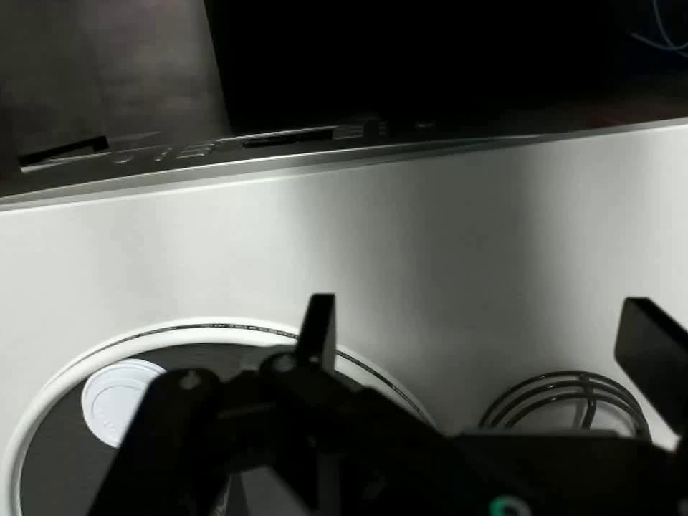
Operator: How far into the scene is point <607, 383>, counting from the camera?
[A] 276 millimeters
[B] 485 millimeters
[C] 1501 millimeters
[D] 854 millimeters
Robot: [B]
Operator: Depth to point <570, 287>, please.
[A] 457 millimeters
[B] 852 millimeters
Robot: [A]
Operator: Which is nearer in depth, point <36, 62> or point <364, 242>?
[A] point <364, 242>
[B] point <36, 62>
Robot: [A]
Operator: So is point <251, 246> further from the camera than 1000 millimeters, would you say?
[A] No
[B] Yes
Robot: [A]
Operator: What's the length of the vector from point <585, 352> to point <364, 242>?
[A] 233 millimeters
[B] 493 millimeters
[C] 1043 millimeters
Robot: [A]
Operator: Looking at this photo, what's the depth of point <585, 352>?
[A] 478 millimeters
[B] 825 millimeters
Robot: [A]
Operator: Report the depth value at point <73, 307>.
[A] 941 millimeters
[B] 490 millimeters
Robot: [B]
